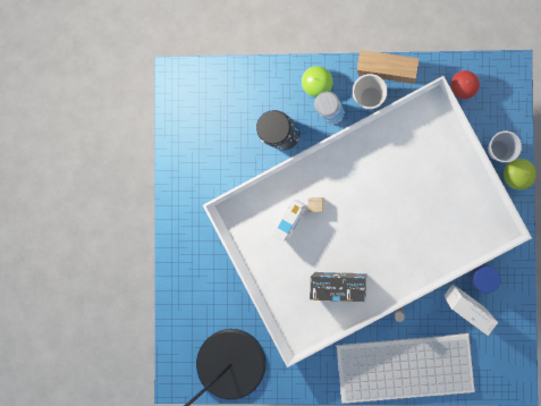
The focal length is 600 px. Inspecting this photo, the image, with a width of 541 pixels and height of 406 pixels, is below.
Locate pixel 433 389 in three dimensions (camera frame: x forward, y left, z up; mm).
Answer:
(1335, -366, -421)

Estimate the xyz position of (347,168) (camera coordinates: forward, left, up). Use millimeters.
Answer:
(1383, -177, 79)

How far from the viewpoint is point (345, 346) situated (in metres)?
1.376

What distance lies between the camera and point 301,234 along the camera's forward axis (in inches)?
55.33

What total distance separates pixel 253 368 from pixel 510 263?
0.633 m

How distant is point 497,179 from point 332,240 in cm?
39.6

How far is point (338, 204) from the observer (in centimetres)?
138.8

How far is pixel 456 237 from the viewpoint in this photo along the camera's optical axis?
1.336 m

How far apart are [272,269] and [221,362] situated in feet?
0.786

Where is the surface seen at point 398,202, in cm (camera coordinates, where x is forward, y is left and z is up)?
(136.1, -29.3, 0.0)

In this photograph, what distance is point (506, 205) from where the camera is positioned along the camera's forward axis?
130.7 centimetres

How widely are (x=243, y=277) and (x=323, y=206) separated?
23.8 centimetres

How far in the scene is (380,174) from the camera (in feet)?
4.491

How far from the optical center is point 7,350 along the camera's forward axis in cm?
240.7

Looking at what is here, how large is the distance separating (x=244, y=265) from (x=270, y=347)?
0.199 m

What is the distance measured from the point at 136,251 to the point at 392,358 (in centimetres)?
123.3

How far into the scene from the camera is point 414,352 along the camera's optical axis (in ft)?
4.415

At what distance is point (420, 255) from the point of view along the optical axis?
4.437 feet
